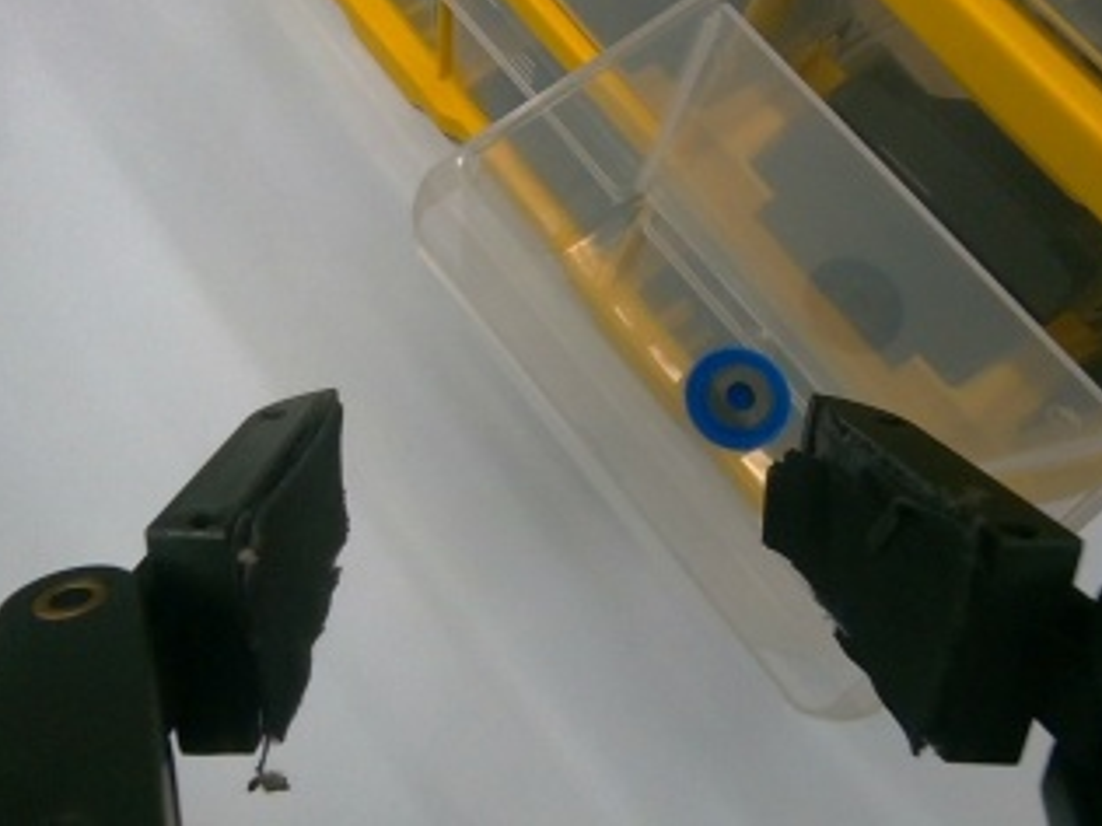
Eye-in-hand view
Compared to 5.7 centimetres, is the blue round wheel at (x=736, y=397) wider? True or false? false
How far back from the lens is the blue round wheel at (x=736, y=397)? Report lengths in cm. That's 21 centimetres.
